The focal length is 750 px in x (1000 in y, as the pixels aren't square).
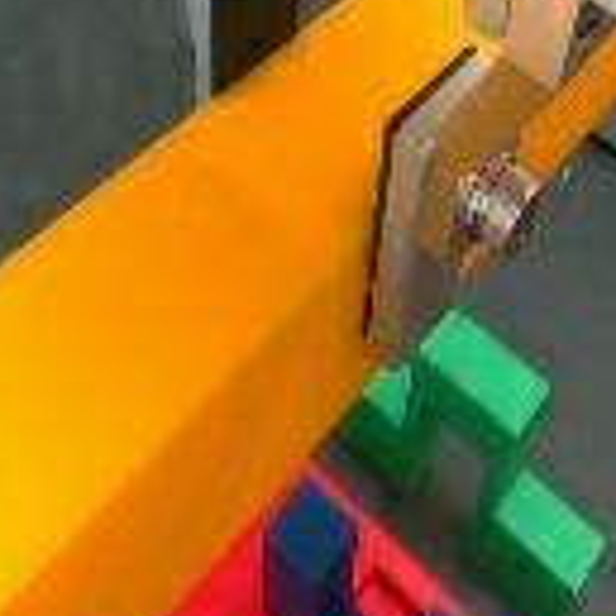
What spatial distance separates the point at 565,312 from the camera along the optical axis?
0.53 meters

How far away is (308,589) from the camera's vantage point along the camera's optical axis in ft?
1.02

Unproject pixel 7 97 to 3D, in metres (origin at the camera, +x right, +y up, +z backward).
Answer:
(-0.176, 0.092, -0.437)

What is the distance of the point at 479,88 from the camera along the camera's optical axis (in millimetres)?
123

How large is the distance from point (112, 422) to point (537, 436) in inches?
15.95

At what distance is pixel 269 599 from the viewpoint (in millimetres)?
343

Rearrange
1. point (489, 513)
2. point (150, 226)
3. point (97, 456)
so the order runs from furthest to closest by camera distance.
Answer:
1. point (489, 513)
2. point (150, 226)
3. point (97, 456)

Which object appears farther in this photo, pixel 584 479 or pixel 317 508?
pixel 584 479

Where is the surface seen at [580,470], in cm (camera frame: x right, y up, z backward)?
(16.7, -7.6, -46.4)

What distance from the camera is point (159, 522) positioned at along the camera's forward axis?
11.9 cm

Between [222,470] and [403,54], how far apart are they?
0.08m

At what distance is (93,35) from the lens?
471mm

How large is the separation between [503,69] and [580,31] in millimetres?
15

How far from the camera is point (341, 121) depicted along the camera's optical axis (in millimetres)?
155

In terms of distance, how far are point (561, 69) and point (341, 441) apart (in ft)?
1.20

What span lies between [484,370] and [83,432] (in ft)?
0.95

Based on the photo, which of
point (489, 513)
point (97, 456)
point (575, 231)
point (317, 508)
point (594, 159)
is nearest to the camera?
point (97, 456)

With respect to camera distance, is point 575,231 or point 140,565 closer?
point 140,565

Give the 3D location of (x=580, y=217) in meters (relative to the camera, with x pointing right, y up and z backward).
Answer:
(0.205, 0.050, -0.580)

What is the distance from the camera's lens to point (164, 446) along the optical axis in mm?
113

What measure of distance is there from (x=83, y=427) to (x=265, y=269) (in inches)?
1.52

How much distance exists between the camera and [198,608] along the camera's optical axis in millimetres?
353

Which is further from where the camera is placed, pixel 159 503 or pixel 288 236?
pixel 288 236
